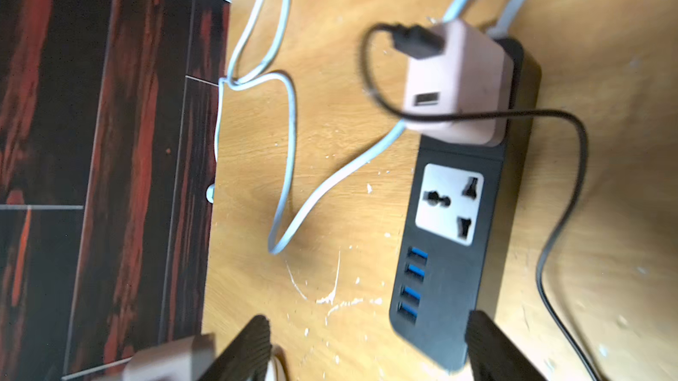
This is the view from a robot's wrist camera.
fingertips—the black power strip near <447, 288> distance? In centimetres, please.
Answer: Approximately 6.7 centimetres.
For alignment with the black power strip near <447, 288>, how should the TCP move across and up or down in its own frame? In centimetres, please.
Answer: 3.9 centimetres right and 3.1 centimetres down.
